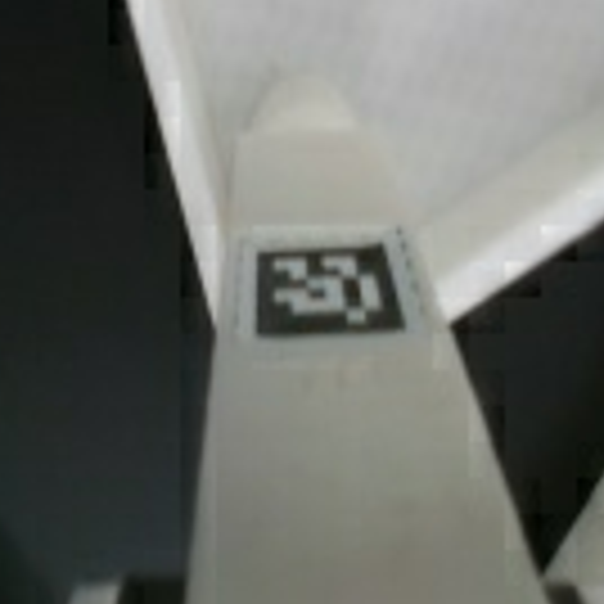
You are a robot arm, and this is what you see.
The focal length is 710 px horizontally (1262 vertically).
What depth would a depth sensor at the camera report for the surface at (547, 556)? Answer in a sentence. It's 21.7 cm away.
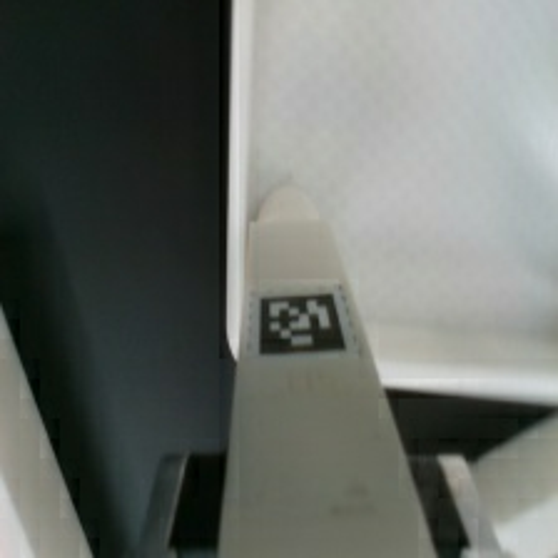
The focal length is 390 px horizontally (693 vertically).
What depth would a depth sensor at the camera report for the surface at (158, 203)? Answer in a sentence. It's 18.1 cm away.
